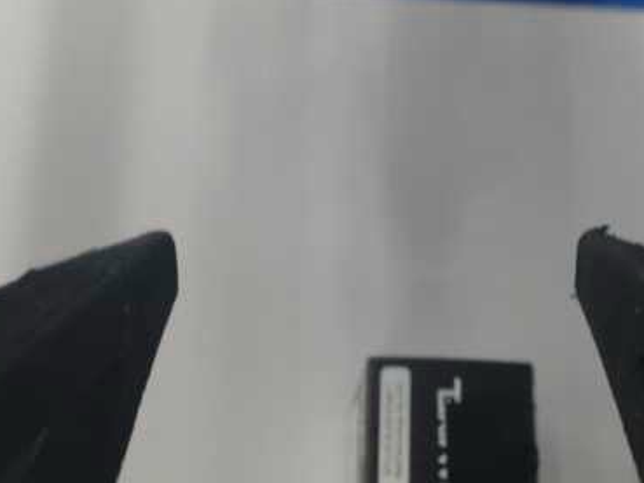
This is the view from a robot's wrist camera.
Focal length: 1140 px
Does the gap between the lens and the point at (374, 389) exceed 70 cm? No.
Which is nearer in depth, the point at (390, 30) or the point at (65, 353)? The point at (65, 353).
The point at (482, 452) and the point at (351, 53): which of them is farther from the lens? The point at (351, 53).
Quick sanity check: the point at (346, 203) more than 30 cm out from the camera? Yes.
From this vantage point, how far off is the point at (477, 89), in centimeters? 41.9 cm.
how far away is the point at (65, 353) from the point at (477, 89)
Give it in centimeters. 32.0 cm.
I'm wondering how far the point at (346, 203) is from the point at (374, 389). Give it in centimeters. 9.8 cm.
